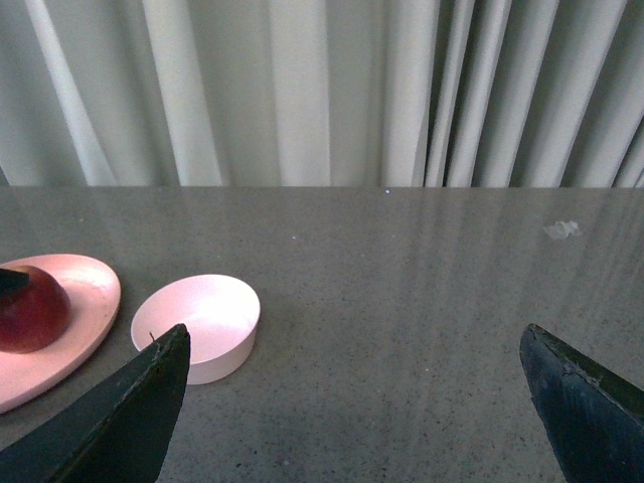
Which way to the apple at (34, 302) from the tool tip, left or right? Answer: Left.
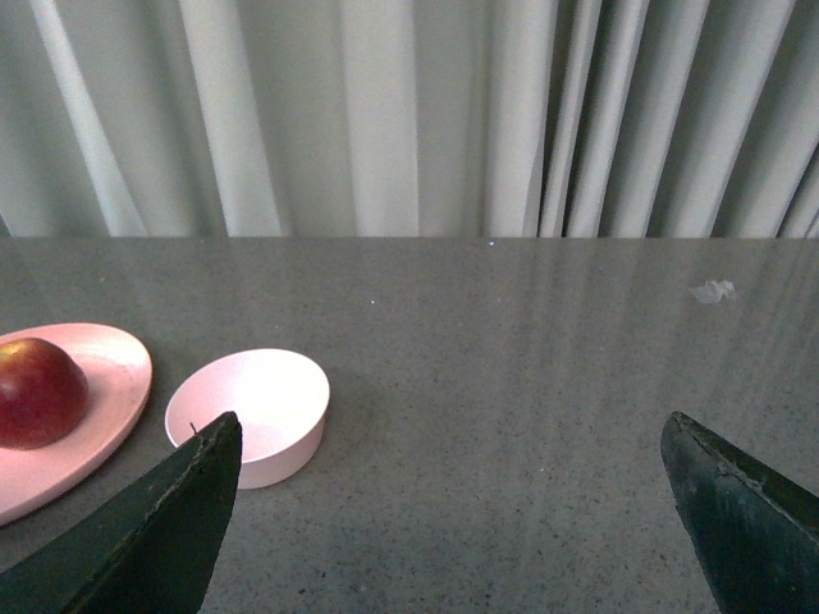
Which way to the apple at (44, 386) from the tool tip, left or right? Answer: Left.
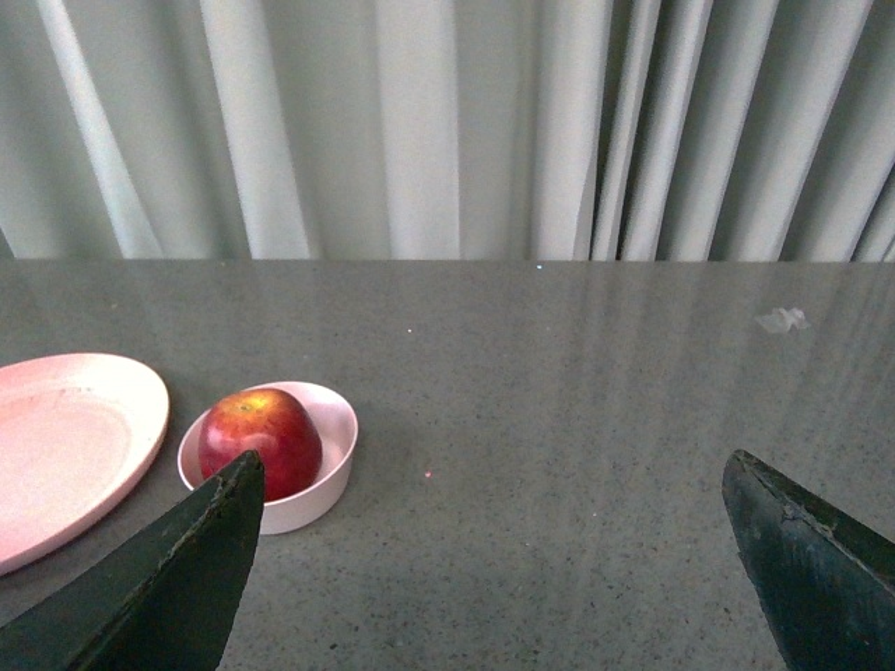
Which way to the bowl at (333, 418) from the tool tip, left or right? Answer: Left.
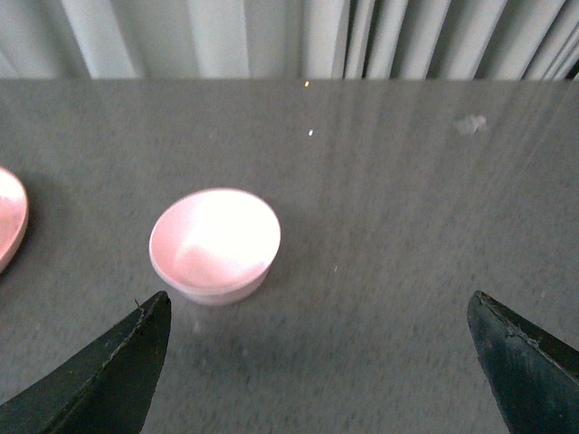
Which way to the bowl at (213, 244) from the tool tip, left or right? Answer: Left.
